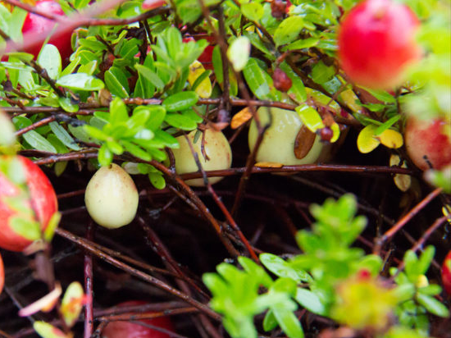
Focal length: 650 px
range the yellow leaf located at (194, 76) to the spot at pixel (188, 228)	52 mm
range the green leaf located at (80, 82) to the brown branch located at (136, 272)	43 mm
range the spot at pixel (104, 192) to the spot at pixel (281, 192)	56 mm
